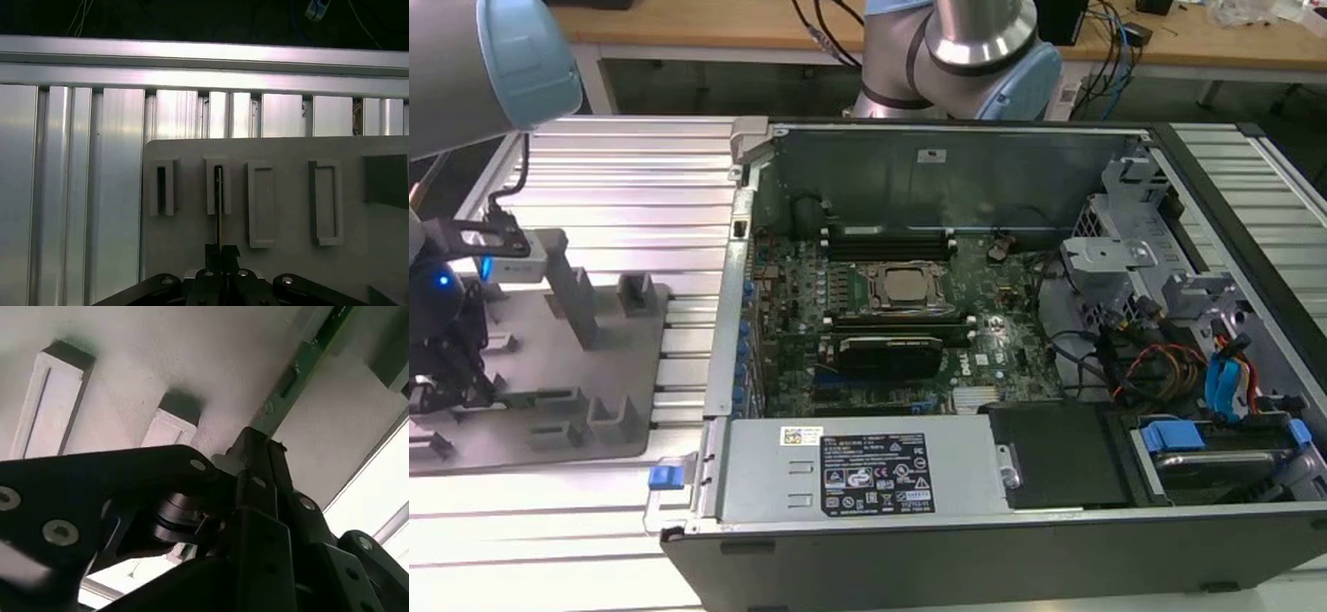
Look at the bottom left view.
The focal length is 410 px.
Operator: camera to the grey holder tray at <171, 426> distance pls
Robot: 16.6 centimeters
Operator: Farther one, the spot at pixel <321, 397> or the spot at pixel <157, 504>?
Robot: The spot at pixel <321, 397>
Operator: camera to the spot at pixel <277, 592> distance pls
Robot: 7.7 centimeters
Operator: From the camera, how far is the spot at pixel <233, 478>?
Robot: 12.7 centimeters
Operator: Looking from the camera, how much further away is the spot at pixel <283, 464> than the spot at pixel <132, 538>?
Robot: 3.8 centimeters
